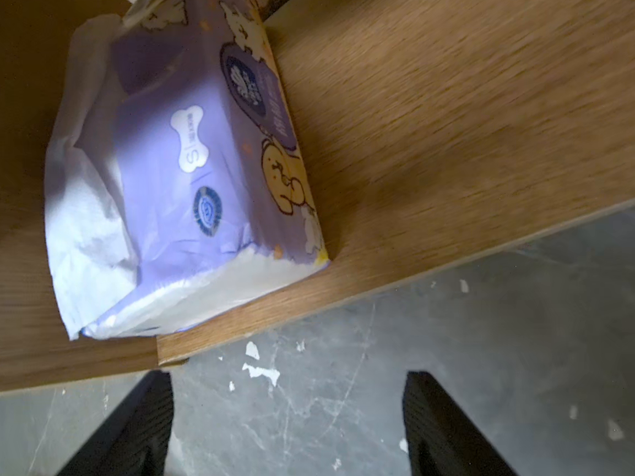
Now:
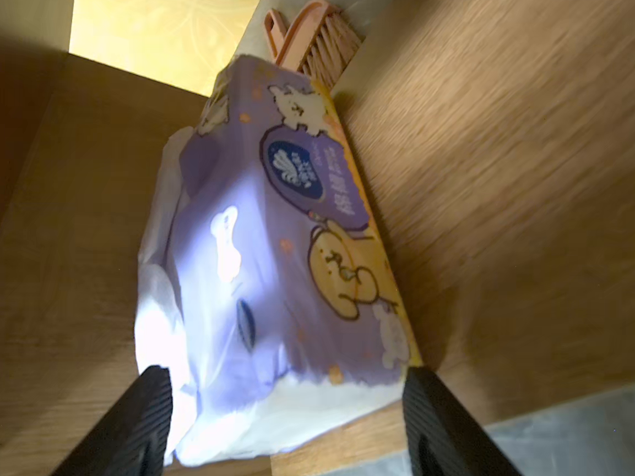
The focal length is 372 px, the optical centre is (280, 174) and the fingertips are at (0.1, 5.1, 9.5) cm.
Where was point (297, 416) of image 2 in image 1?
[233, 285]
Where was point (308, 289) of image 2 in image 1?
[263, 187]
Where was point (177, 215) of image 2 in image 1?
[104, 104]
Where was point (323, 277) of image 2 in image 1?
[271, 180]
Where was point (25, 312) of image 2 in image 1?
out of view
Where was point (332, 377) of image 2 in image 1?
[275, 253]
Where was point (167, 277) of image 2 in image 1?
[92, 164]
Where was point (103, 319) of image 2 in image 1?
out of view
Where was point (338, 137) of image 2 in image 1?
[272, 68]
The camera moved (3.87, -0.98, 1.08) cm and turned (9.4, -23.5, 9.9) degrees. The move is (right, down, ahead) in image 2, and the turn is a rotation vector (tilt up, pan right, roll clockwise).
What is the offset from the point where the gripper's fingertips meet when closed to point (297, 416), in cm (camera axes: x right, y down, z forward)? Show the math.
In image 1: (233, 285)
Lens distortion: small
With the camera's turn undone = (233, 285) rotated by (-9.4, 23.5, -9.9) degrees = (419, 356)
Parallax in x = 419 - 297 = 122 px
Pixels from centre = 419 - 280 = 139 px
Depth = (focal length · move right - pixels from centre · move ahead) / parallax = (372 · 3.87 - 139 · 1.08) / 122 = (1439.64 - 150.12) / 122 = 1289.52 / 122 = 10.6 cm
Right of the camera ≈ 0.5 cm
Down from the camera ≈ 6.4 cm
From the fingertips = (right, down, depth) - fingertips = (0.5, 6.4, 10.6) - (0.1, 5.1, 9.5) = (0.4, 1.3, 1.1) cm
Would closing now pinch that exact spot? maybe
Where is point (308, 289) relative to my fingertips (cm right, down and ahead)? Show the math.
In image 1: (263, 187)
Lens distortion: small
With the camera's turn undone = (263, 187) rotated by (-9.4, 23.5, -9.9) degrees = (431, 242)
Parallax in x = 431 - 308 = 123 px
Pixels from centre = 431 - 280 = 151 px
Depth = (focal length · move right - pixels from centre · move ahead) / parallax = (372 · 3.87 - 151 · 1.08) / 123 = (1439.64 - 163.08) / 123 = 1276.56 / 123 = 10.4 cm
Right of the camera ≈ 0.8 cm
Down from the camera ≈ 3.0 cm
From the fingertips = (right, down, depth) - fingertips = (0.8, 3.0, 10.4) - (0.1, 5.1, 9.5) = (0.7, -2.1, 0.9) cm
Would closing now pinch that exact spot? no
